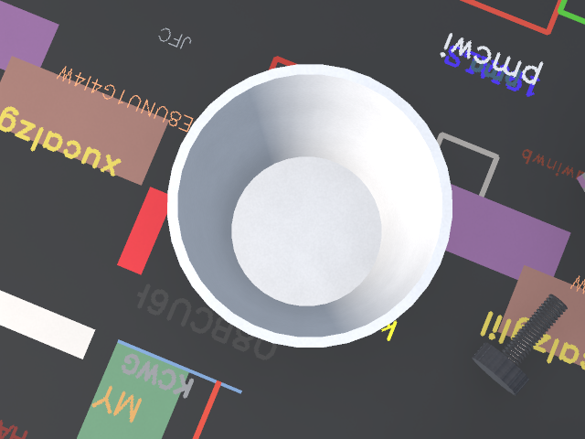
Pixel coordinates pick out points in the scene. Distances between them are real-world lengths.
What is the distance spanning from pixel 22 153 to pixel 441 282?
15.3cm

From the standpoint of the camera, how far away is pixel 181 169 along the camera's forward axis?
1.345 ft

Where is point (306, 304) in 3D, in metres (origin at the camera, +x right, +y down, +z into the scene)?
(0.005, 0.029, 0.485)

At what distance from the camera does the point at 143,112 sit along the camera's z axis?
0.496 m

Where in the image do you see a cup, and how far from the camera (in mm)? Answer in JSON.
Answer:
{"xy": [310, 206], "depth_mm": 489}

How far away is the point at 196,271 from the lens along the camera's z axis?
408 millimetres

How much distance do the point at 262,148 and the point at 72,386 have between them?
0.105 m

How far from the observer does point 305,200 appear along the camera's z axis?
0.489 m

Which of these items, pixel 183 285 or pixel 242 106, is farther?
pixel 183 285

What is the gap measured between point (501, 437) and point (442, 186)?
0.116m

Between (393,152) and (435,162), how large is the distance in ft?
0.111

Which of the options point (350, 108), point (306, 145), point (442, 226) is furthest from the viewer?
point (306, 145)

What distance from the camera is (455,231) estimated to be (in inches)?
19.36

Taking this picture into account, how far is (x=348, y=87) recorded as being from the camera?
1.372 feet

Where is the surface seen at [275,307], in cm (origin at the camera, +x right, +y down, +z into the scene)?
(-0.6, 2.9, 46.2)

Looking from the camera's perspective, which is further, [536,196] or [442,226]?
[536,196]

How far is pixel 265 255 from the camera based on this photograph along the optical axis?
0.487 m

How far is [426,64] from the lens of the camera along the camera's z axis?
1.634 feet
